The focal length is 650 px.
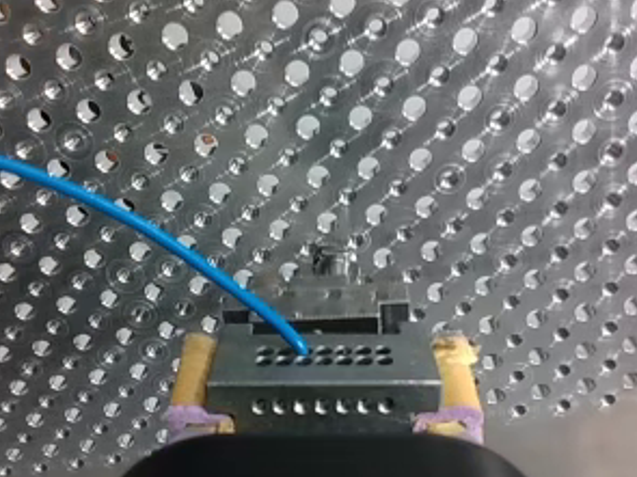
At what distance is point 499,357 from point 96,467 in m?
0.206

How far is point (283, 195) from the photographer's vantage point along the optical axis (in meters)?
0.257

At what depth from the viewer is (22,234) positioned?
269 millimetres

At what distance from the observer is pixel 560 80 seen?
0.235 m

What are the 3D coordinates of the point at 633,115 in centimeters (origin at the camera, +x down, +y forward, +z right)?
(-4.5, 24.1, 11.5)

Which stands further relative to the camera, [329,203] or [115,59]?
[329,203]

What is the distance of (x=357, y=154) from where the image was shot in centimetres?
24.9

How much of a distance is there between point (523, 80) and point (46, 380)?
244mm

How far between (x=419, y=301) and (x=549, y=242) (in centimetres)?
5.7

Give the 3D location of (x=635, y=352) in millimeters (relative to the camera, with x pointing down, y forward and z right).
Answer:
(51, 286, 140)

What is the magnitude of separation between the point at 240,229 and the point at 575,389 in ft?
0.555

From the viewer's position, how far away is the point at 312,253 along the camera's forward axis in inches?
10.53

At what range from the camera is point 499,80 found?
0.772ft

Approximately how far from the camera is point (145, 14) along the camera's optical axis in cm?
22.9

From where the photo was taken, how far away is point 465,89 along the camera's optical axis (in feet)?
0.780

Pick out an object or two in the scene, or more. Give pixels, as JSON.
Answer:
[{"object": "blue cable", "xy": [80, 193]}, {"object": "connector", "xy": [318, 385]}]

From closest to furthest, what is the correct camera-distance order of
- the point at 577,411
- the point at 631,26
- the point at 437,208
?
1. the point at 631,26
2. the point at 437,208
3. the point at 577,411

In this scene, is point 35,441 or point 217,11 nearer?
point 217,11
